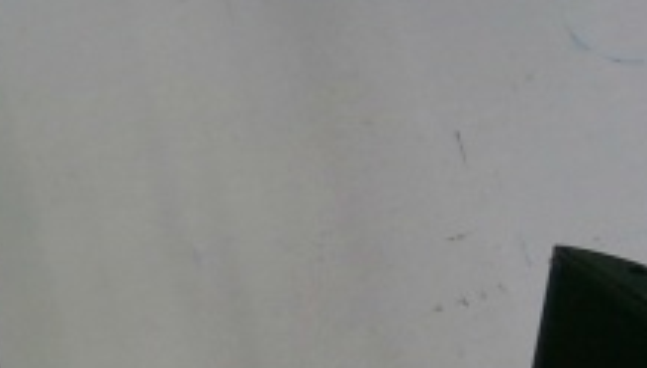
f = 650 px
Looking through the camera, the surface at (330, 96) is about 28.9 cm away.
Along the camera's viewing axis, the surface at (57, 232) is 25.3 cm out.
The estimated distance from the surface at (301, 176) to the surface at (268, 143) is 2.0 cm.
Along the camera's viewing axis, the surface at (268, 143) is 27.9 cm out.
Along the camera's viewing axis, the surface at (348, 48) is 29.5 cm out.
